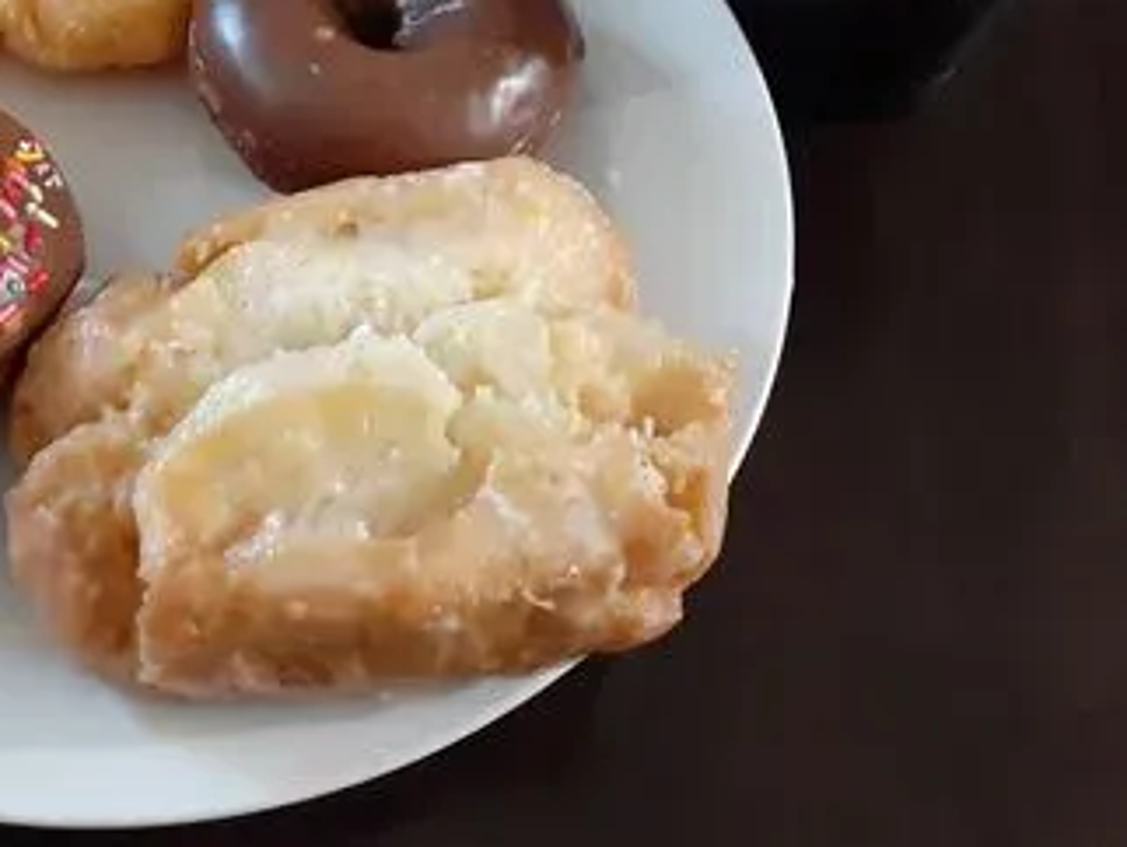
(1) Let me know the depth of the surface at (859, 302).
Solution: About 0.702m.
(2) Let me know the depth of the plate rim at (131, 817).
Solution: About 0.614m.
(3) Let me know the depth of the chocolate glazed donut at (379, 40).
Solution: About 0.719m.
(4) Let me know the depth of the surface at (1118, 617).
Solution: About 0.654m.
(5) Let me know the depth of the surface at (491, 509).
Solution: About 0.614m.
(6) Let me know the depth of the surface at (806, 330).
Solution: About 0.698m.
